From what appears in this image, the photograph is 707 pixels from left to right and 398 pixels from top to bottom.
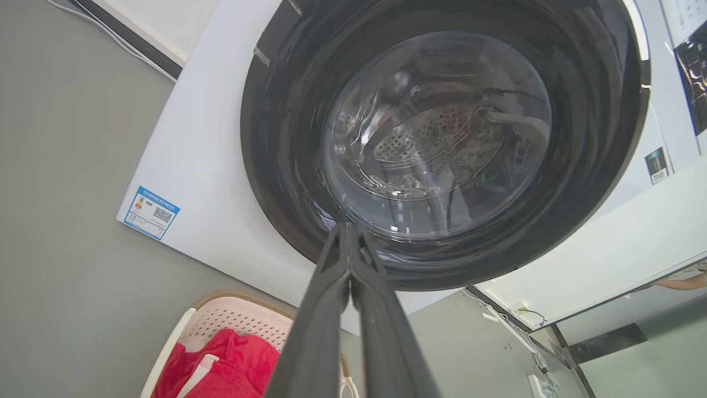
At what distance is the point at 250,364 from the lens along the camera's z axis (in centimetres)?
39.2

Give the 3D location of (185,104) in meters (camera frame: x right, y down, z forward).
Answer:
(-0.202, -0.108, 0.324)

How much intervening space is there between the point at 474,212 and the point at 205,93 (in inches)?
16.48

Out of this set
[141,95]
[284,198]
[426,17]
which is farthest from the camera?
[141,95]

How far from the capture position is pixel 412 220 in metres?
0.442

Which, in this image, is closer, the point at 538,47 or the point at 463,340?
the point at 538,47

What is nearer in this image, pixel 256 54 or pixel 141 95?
pixel 256 54

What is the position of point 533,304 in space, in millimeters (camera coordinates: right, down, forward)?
(816, 498, 1149)

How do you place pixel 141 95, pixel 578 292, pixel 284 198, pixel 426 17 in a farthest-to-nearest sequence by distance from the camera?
pixel 578 292
pixel 141 95
pixel 284 198
pixel 426 17

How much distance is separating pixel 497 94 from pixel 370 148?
17.4cm

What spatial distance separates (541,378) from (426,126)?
1396 millimetres

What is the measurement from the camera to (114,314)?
1.288 ft

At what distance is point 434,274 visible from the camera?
0.450 meters

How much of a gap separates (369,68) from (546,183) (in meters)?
0.291

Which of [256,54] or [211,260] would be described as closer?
[256,54]

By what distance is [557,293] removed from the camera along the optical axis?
43.42 inches

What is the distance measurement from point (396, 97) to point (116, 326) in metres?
0.527

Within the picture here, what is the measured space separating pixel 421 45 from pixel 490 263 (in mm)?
348

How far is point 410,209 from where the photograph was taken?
439 millimetres

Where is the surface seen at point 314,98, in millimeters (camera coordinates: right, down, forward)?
(-41, -109, 309)

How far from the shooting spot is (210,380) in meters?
0.352

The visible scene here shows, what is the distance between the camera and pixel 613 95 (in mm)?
275

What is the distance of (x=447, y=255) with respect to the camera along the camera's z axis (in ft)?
1.457
